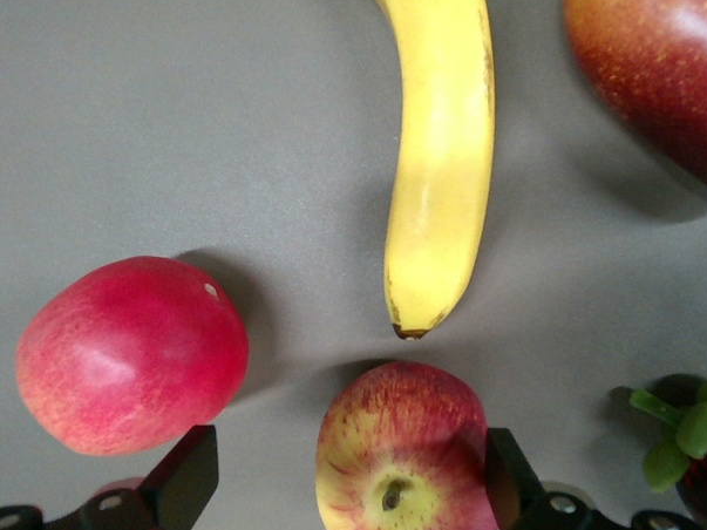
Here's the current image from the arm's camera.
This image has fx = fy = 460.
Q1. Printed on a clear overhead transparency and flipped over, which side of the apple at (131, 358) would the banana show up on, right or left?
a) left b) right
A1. a

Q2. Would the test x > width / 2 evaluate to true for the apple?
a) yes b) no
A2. b

